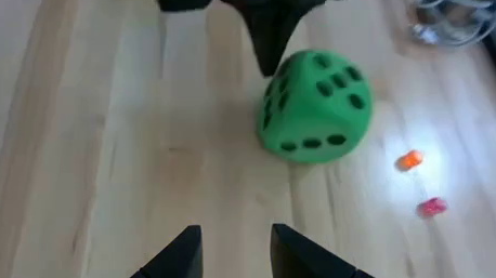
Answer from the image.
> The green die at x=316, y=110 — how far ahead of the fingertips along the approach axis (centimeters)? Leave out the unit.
20
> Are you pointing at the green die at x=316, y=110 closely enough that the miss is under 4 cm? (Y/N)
N
